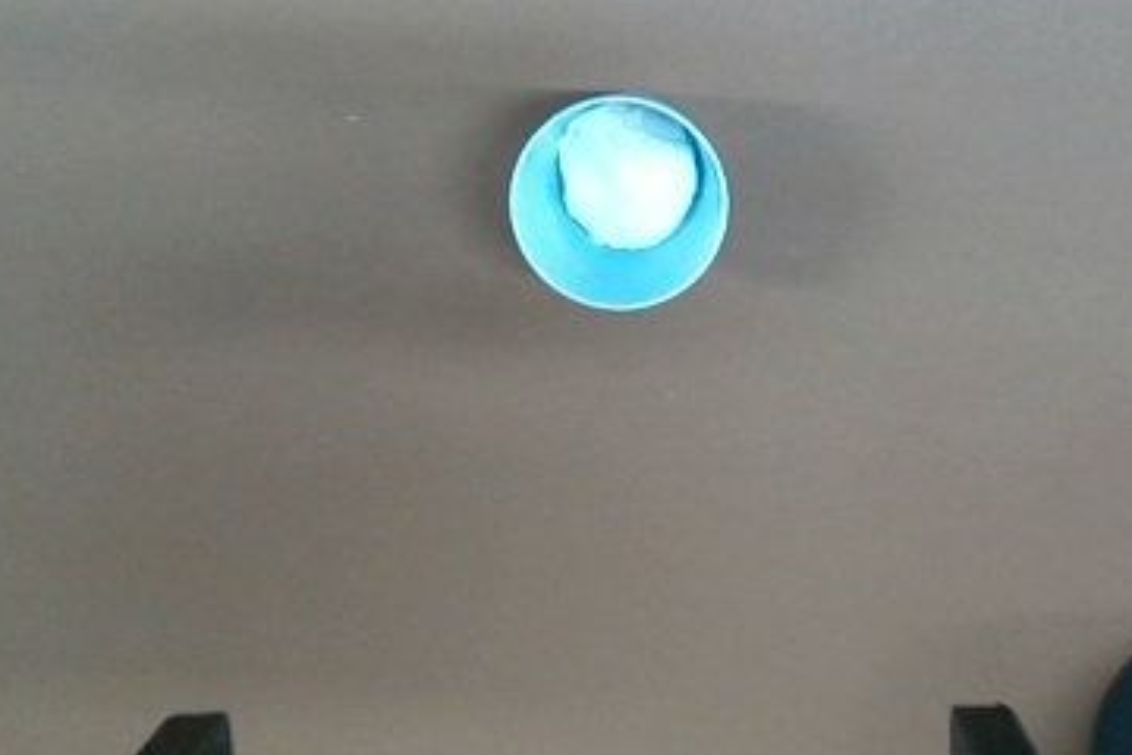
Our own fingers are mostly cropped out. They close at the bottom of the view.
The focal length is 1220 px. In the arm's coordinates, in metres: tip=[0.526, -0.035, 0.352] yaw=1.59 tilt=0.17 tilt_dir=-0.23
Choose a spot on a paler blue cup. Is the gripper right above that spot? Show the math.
Paler blue cup: pixel (621, 202)
Where the gripper would land: (677, 190)
Gap right in the image ≈ -0.023 m
Gap up in the image ≈ -0.006 m
Image right, in the arm's axes = (cos(yaw), sin(yaw)) = (cos(1.59), sin(1.59)) = (-0.019, 1.000)
Image up, in the arm's axes = (-sin(yaw), cos(yaw)) = (-1.000, -0.019)
Move = gap right × image right + gap up × image up = -0.023 × (-0.019, 1.000) + (-0.006) × (-1.000, -0.019) = (0.006, -0.023) m
New position = tip + move = (0.526, -0.035) + (0.006, -0.023) = (0.532, -0.058) m
Distance to move = √(0.006² + (-0.023)²) = 0.024 m
Lined up (within 0.02 m)? 0.024 ≥ 0.02, so no
